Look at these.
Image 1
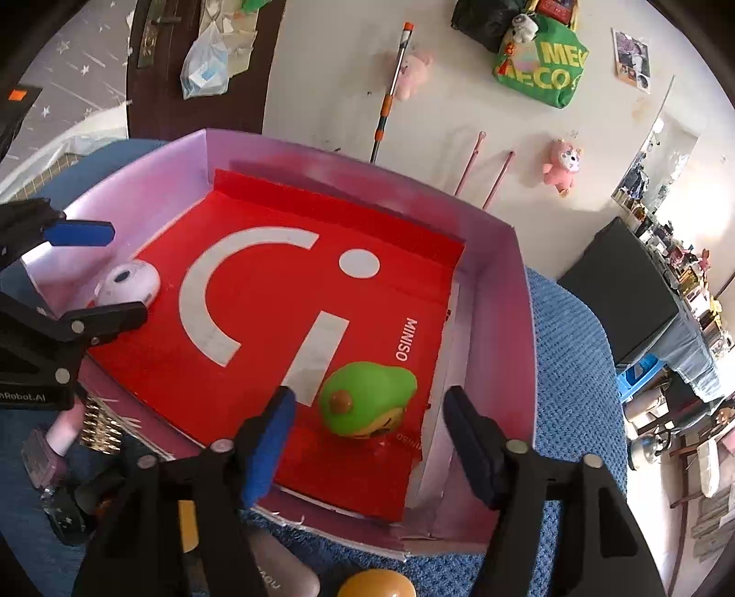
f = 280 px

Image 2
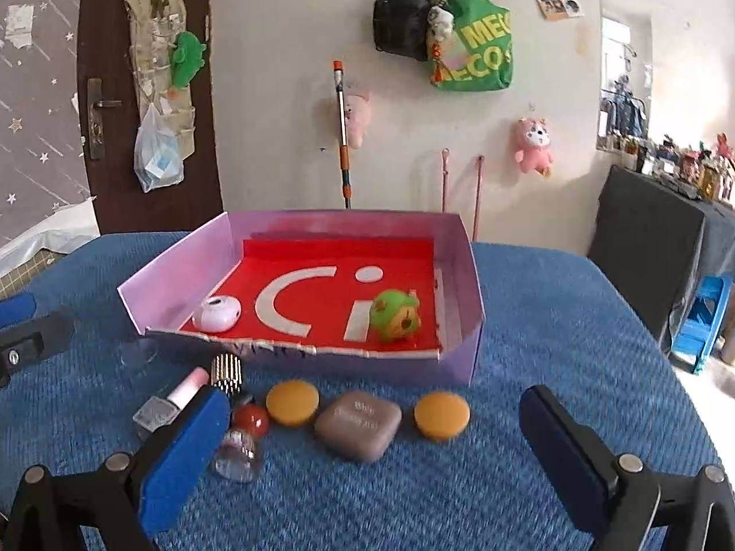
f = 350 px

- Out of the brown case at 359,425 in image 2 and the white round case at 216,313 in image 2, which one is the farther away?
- The white round case
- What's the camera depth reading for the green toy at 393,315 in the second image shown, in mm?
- 282 millimeters
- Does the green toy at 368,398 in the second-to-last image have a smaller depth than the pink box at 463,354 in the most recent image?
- Yes
